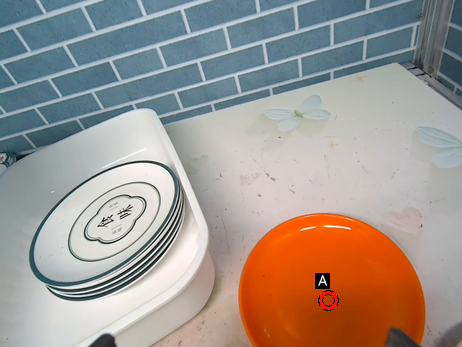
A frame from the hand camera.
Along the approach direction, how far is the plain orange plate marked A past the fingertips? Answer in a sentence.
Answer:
It's 11.1 cm.
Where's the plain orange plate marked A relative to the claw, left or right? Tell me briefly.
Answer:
Right, judging by the image.
